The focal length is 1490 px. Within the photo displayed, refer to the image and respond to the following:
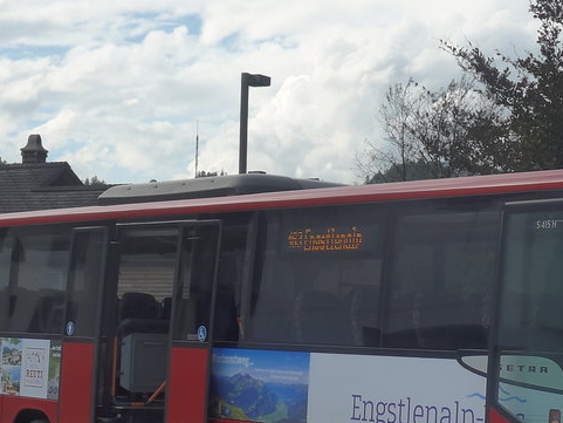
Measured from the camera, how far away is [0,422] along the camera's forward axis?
15.5m

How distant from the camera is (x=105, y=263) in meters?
14.0

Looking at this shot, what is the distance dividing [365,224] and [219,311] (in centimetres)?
191

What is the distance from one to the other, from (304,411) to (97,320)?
127 inches

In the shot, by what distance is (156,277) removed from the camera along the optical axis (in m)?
13.4

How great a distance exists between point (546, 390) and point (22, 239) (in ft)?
24.4

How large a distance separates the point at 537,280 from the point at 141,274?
5013 mm

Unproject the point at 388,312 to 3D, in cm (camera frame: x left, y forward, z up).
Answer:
(-77, 1076, -73)

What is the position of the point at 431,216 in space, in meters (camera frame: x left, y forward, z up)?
(-1.06, 10.59, -0.03)

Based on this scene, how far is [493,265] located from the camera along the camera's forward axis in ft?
32.6

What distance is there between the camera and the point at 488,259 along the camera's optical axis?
10004 millimetres

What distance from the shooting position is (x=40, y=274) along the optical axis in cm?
1499

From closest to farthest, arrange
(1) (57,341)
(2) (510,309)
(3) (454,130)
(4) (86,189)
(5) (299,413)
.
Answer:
(2) (510,309) → (5) (299,413) → (1) (57,341) → (3) (454,130) → (4) (86,189)

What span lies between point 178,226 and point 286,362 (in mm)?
2047

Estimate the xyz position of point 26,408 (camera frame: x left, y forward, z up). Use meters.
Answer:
(2.52, 15.04, -1.95)

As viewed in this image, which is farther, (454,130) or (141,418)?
(454,130)

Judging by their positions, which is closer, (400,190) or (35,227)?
(400,190)

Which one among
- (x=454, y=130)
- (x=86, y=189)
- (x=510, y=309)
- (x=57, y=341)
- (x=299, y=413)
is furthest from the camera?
(x=86, y=189)

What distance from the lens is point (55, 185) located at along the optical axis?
61191 millimetres

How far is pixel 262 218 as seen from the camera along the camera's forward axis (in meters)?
12.2

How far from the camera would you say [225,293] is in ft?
41.0

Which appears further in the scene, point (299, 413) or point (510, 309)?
point (299, 413)

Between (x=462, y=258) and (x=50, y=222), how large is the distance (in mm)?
5880
